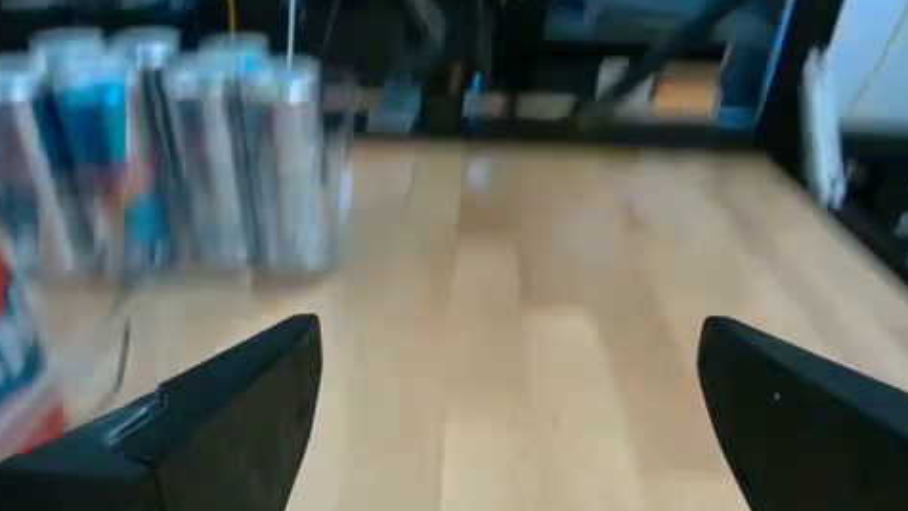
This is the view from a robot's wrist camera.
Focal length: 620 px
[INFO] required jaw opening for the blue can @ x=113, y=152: 5.0 centimetres.
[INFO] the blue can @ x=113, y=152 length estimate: 14.7 centimetres.
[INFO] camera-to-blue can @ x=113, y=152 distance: 38.4 centimetres.
